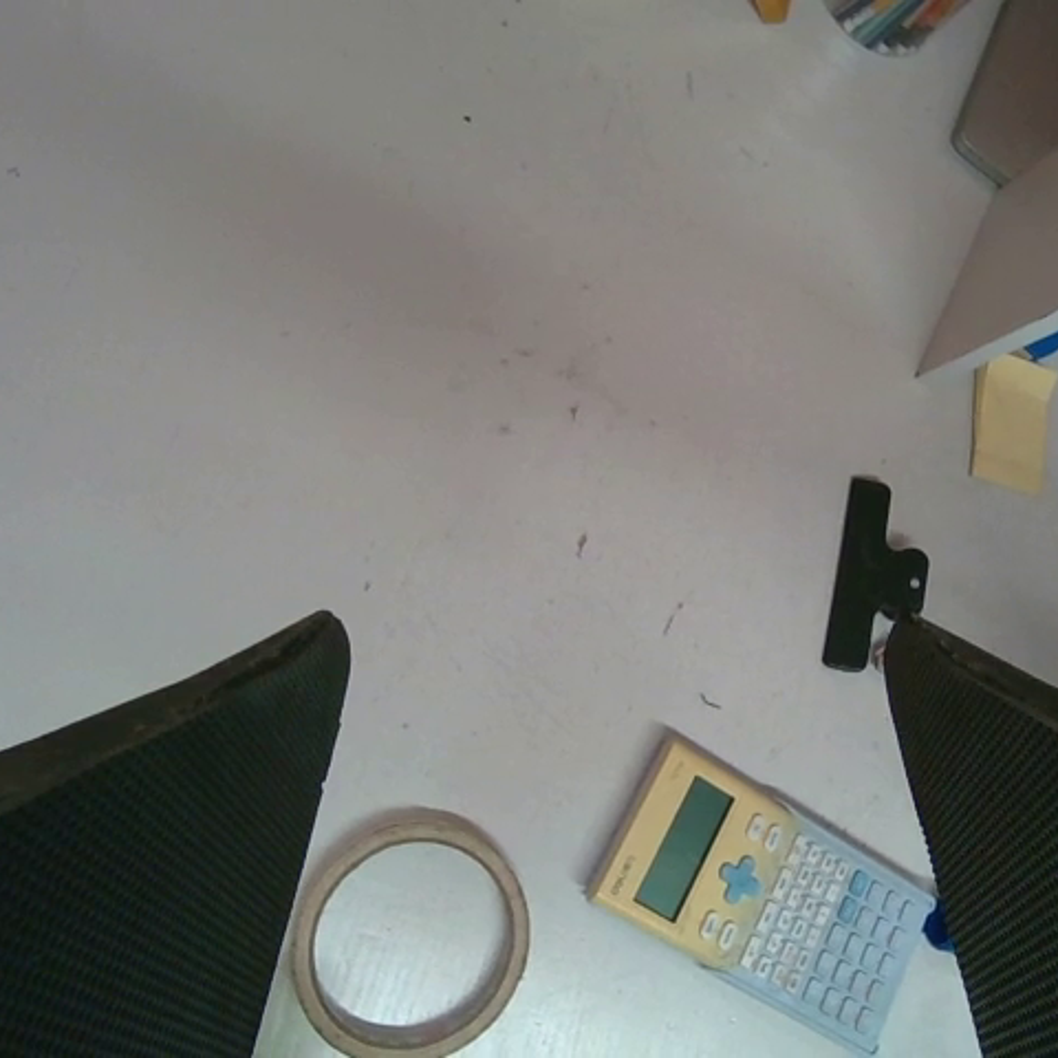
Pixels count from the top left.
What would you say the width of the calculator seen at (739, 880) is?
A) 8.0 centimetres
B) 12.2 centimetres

A

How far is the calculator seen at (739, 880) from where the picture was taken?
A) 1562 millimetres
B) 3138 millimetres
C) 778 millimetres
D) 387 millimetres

D

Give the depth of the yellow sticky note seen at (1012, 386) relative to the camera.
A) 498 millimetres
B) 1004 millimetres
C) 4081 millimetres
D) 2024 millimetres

A

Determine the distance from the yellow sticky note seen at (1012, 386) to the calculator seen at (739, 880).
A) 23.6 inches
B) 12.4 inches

B

